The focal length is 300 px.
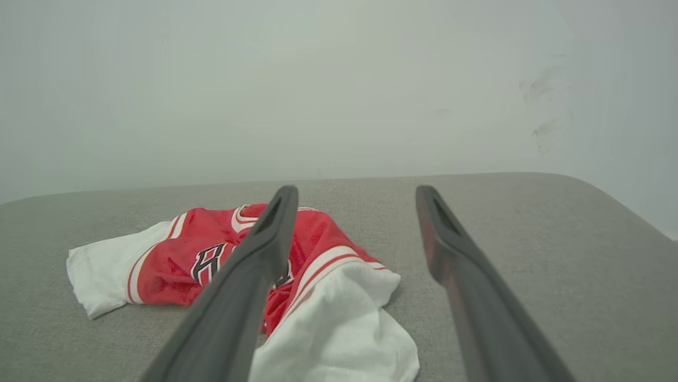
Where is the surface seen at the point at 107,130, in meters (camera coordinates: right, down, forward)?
(-0.535, -0.141, 0.699)

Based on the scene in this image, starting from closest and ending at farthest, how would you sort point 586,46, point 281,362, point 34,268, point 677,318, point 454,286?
point 454,286
point 281,362
point 677,318
point 34,268
point 586,46

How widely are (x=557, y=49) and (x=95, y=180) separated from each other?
1.077m

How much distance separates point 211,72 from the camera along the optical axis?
61.1 cm

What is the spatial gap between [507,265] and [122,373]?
1.114 feet

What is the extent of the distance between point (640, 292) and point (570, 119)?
447 mm

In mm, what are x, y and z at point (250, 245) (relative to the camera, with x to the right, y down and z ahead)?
(-24, 15, 84)

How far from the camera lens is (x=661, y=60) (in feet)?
1.626

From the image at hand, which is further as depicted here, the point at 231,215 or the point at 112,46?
the point at 112,46

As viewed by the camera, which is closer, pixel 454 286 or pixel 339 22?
pixel 454 286

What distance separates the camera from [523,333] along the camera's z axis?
0.189 feet

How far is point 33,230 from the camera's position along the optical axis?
44.3 centimetres

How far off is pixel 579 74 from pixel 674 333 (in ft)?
1.654

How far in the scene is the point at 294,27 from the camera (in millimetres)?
555

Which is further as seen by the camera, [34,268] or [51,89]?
[51,89]

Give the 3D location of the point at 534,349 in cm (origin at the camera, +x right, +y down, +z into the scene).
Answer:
(3.7, 3.0, 5.5)

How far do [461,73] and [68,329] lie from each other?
2.152ft

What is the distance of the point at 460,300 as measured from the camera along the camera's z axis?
0.071 m

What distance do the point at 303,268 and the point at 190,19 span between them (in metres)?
0.580

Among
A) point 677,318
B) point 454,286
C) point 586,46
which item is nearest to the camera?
point 454,286

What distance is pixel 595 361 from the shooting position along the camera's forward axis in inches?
7.82

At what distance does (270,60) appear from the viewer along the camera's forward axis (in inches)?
23.06

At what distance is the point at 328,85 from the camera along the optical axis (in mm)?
595
